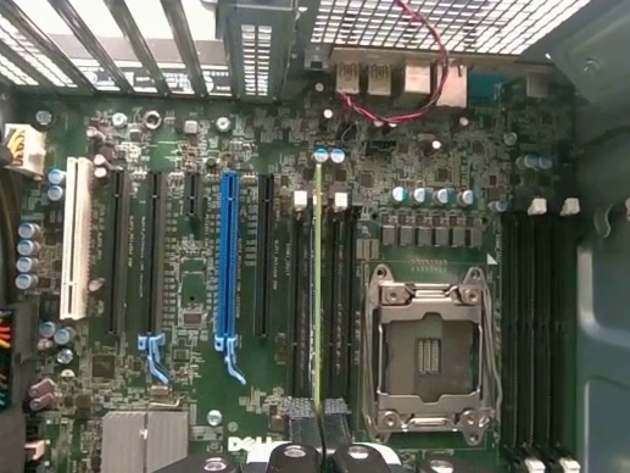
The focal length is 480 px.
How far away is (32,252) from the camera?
0.821 ft

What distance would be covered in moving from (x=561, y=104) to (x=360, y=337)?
0.188 metres

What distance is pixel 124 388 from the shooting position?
259mm

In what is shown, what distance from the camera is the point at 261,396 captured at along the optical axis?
268 millimetres

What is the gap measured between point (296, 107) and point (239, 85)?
4.1 cm

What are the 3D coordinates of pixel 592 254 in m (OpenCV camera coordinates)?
(0.162, 0.010, 0.287)

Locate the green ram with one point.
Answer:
(318, 290)

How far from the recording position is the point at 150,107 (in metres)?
0.268

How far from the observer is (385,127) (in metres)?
0.277

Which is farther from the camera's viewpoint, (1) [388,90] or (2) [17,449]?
(1) [388,90]

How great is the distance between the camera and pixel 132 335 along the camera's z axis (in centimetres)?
26.1

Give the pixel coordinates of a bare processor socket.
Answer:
[428, 352]

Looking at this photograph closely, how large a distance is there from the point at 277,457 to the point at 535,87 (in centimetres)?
24.8

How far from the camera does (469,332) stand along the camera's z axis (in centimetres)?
28.1

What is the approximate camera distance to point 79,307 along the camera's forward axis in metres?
0.248

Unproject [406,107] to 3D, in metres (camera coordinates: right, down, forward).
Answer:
(0.053, -0.075, 0.281)

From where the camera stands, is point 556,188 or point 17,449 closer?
point 17,449

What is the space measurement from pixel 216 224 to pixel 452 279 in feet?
0.461
